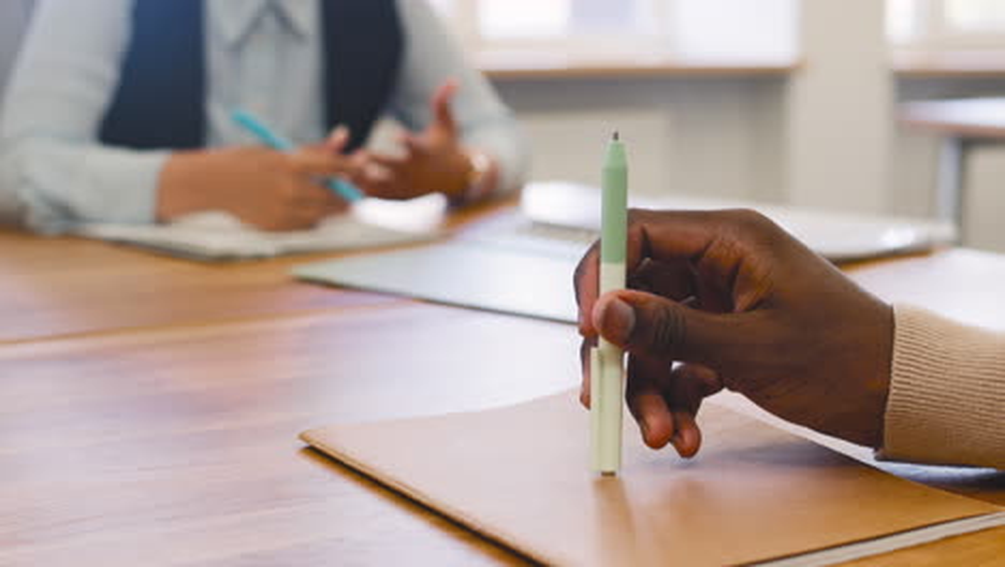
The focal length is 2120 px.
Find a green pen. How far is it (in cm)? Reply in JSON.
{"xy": [608, 284], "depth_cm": 88.3}
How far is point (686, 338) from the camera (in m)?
0.884
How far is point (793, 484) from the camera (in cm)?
90.0
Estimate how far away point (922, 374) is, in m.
0.924
